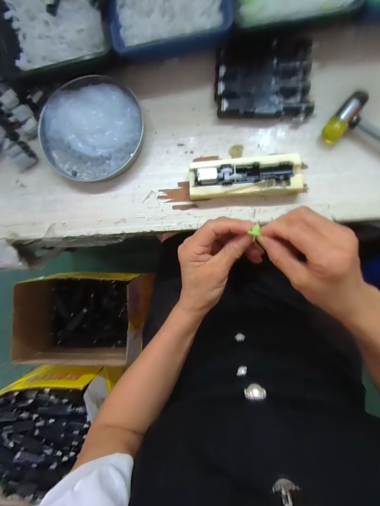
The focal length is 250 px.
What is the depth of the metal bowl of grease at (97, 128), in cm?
33.8
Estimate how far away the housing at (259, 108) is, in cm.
32.0
